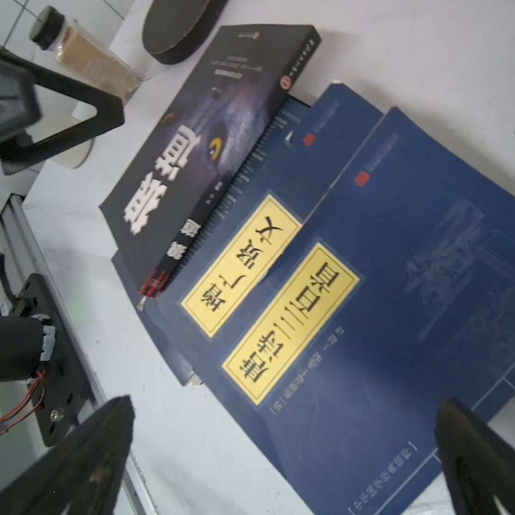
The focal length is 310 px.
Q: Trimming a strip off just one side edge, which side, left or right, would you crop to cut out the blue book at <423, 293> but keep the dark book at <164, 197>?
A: right
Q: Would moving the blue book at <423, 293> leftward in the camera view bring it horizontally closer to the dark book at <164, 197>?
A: yes
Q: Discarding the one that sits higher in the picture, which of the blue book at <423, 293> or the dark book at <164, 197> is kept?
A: the blue book
